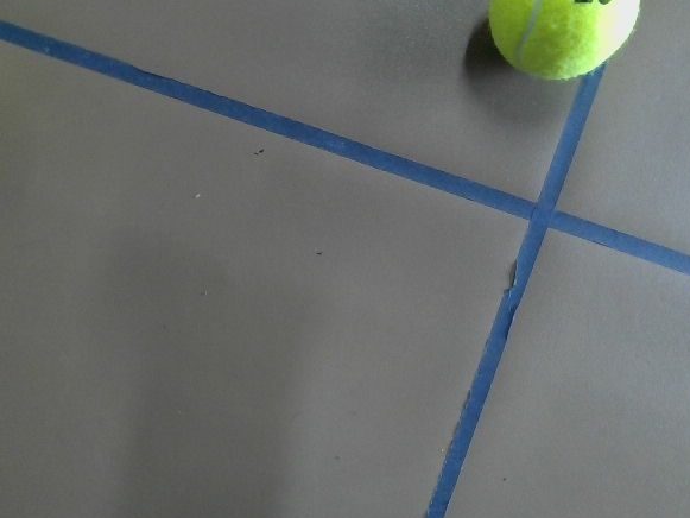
Q: Where along the depth axis is the spot at (415, 491), counting from the camera?
A: 31.2 cm
Q: how far away is the spot at (415, 491) from the spot at (537, 208)
A: 17.3 cm
Q: Depth reading at the spot at (426, 341)?
A: 30.8 cm
Q: Tell me if the spot at (537, 208) is beyond 16 cm from the camera. Yes or no?
A: Yes
Q: From this vantage point, how far off is the spot at (284, 485)?
A: 31.2 cm
Q: At what distance from the camera does the spot at (120, 74) appear?
A: 30.2 cm
Q: How far off is the spot at (551, 343) from whoever took this picture?
A: 30.7 cm
Q: What's the distance from my viewpoint to the spot at (13, 156)?
A: 30.4 cm
